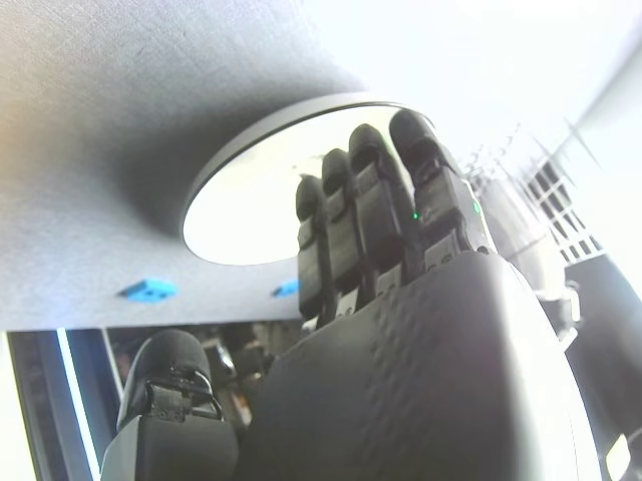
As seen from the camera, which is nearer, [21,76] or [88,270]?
[21,76]

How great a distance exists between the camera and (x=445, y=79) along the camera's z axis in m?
0.227

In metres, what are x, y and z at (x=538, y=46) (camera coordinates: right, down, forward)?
(0.143, -0.154, 0.239)

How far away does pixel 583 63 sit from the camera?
294 millimetres

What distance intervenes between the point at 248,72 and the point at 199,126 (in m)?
0.039

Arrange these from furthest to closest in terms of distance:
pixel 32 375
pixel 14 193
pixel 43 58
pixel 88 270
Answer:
1. pixel 32 375
2. pixel 88 270
3. pixel 14 193
4. pixel 43 58

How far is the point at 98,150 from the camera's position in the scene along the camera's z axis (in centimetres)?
15.4

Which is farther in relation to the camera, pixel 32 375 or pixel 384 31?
pixel 32 375

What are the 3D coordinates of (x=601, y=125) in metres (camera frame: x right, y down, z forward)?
(0.324, -0.164, 0.410)

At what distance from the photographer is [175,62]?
133mm

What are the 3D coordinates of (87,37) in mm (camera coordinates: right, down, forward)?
(-87, -75, 110)

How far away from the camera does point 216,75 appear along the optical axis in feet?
0.482

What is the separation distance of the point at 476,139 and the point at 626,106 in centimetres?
19.8

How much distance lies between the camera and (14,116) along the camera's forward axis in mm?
122

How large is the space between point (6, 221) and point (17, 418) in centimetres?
42.4

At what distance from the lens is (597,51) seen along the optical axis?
0.284m

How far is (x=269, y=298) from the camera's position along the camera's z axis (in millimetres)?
556

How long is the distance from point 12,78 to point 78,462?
546 mm

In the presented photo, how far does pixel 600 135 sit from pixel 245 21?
1.555 feet

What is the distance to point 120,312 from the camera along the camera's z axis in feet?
1.104

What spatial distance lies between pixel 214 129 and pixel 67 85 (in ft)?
0.210

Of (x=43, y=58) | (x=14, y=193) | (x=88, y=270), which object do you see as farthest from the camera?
(x=88, y=270)

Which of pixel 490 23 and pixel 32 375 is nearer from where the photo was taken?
pixel 490 23
